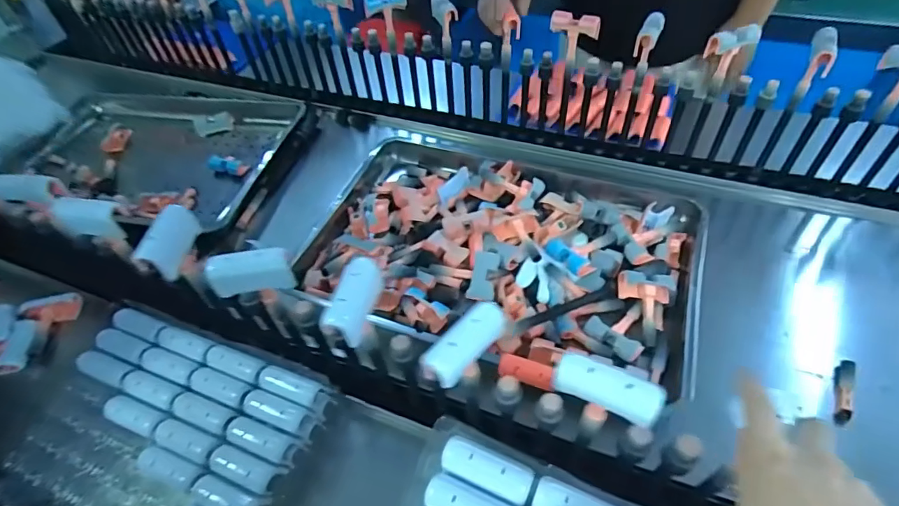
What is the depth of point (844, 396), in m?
0.581
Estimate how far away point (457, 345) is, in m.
0.388
